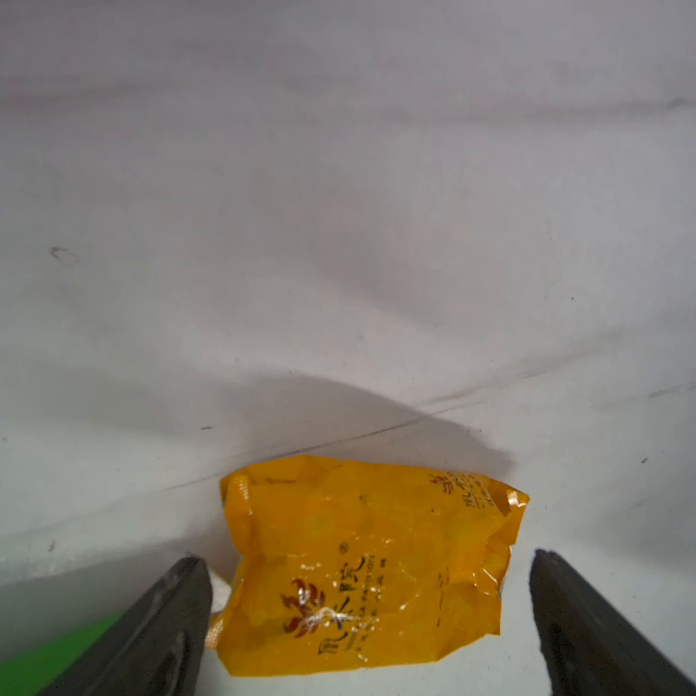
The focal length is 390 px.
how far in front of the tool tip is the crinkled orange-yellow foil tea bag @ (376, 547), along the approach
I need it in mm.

15 mm.

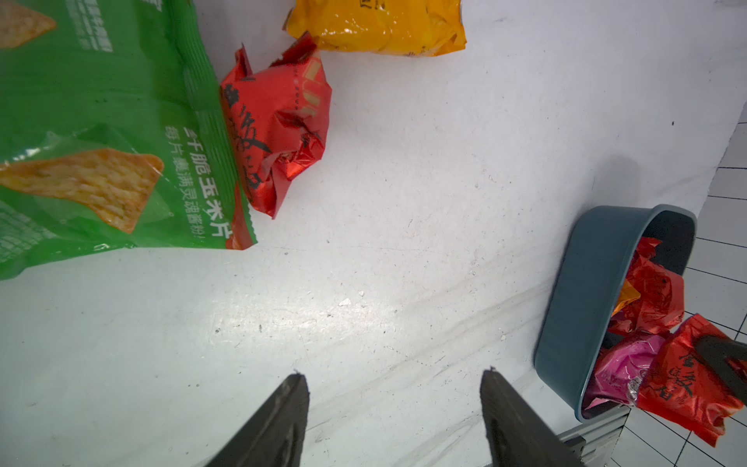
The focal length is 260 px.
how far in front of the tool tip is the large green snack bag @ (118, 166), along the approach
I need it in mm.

34 mm.

